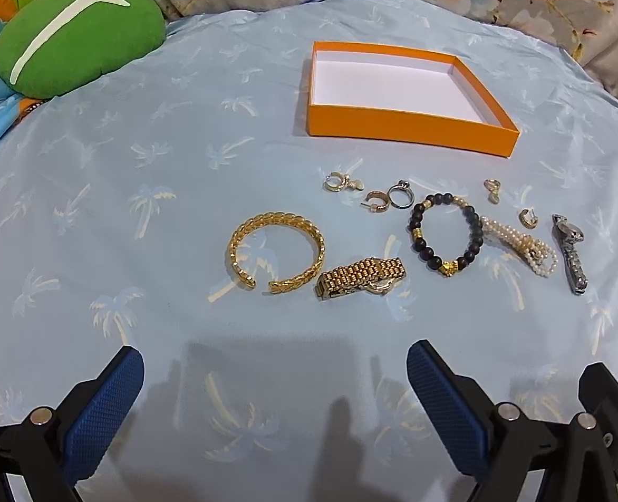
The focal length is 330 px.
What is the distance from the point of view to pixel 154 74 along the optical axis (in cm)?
40.2

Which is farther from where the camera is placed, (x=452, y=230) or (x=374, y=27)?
(x=374, y=27)

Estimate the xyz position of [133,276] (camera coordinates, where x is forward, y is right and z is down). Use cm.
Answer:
(19.3, -11.6, 1.7)

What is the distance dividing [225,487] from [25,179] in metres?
0.379

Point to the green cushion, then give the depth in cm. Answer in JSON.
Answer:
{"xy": [78, 46], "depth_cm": 38.3}

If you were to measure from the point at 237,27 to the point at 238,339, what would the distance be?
0.547 metres

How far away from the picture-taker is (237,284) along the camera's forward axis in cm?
19.2

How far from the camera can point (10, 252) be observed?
0.200 meters

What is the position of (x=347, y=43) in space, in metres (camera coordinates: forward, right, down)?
(0.379, 0.061, -0.284)

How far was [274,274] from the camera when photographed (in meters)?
0.196

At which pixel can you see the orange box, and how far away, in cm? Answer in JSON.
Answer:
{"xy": [405, 133], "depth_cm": 27.3}

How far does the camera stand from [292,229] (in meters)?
0.218

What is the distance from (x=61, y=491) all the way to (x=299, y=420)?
0.402 ft

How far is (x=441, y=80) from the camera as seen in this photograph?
378mm

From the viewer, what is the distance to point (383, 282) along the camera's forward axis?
0.622 feet

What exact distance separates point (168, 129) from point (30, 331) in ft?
0.778

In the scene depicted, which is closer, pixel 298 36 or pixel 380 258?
pixel 380 258

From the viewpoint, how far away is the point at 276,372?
0.525ft

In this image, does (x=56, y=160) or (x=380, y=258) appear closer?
(x=380, y=258)

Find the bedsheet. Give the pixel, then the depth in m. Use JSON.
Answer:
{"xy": [62, 235], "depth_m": 0.212}

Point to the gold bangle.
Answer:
(276, 251)

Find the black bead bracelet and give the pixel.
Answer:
(444, 238)
